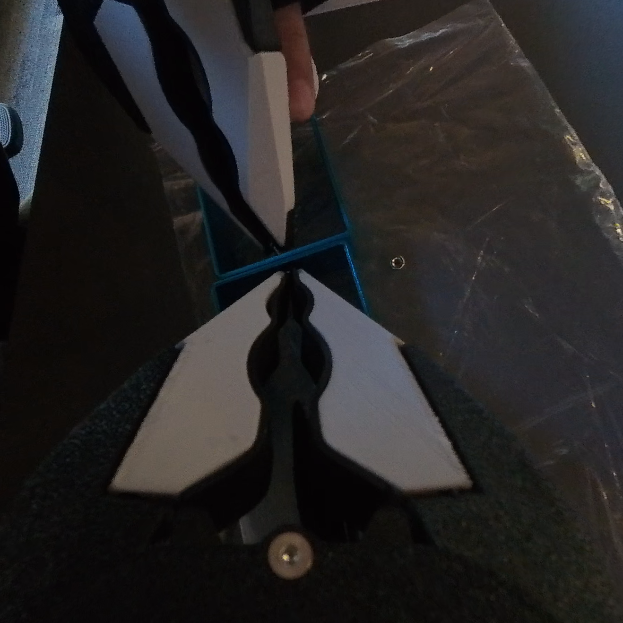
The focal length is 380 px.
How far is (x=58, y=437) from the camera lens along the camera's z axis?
0.174 meters

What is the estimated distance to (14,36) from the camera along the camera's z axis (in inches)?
55.89

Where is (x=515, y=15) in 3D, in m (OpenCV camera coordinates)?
(0.092, -0.134, 0.177)

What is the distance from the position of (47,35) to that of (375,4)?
1795mm

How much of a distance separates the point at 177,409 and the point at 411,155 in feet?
0.490

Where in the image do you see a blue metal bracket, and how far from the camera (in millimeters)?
(285,258), 145 millimeters

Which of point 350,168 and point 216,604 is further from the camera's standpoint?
point 350,168

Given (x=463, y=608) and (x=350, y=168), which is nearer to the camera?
(x=463, y=608)

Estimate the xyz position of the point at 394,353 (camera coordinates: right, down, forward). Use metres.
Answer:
(0.020, 0.010, 0.094)

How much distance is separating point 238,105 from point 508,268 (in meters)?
0.116

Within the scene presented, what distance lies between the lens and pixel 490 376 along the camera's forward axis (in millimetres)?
146

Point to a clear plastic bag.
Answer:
(504, 251)

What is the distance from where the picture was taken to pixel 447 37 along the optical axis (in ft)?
0.596

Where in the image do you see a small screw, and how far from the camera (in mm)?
(397,262), 163 mm

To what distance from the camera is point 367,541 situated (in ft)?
0.185

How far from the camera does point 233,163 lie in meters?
0.140

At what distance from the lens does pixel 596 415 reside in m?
0.136

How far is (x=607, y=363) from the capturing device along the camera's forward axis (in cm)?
13.9

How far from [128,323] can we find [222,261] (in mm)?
56
